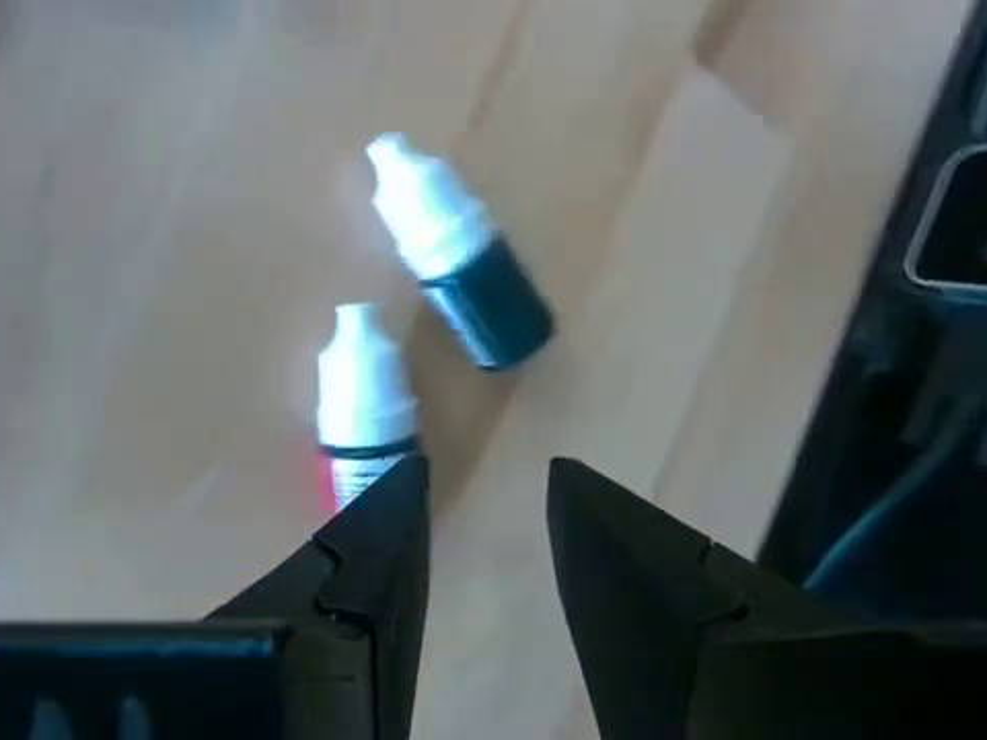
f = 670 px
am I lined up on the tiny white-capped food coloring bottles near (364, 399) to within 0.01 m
No
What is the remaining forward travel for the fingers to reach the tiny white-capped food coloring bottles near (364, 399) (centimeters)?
1.4 cm
